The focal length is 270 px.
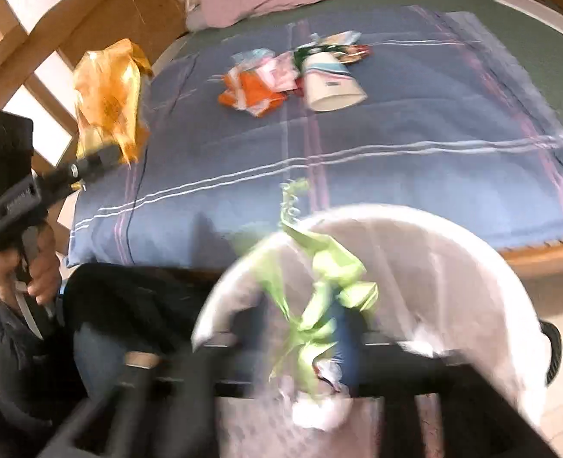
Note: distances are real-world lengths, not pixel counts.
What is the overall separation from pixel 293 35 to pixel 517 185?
0.595 metres

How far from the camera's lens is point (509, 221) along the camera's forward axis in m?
0.209

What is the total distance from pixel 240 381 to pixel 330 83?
0.358 m

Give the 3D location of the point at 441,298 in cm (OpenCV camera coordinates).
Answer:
(13.9, 6.2, 19.7)

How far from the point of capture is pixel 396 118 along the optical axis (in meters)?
0.314

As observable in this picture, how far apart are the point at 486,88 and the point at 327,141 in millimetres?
292

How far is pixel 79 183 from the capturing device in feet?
0.486

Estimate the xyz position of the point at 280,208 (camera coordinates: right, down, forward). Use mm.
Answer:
(-1, -24, 311)

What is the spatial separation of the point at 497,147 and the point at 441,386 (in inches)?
13.07

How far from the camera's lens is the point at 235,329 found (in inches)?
3.54

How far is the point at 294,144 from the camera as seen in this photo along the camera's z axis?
34.9cm

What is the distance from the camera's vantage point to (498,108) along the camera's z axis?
26.5 centimetres

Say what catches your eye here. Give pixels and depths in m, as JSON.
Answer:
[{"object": "bed", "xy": [390, 123], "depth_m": 0.314}, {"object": "white bin bag", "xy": [468, 270], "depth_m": 0.153}, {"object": "paper cup", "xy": [332, 86], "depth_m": 0.317}]

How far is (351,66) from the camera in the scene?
0.399 m

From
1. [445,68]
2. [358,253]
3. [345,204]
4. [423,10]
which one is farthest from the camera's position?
[423,10]

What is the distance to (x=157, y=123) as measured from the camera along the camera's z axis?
527 mm

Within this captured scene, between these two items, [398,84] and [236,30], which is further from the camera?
[236,30]

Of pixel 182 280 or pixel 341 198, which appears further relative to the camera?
pixel 182 280
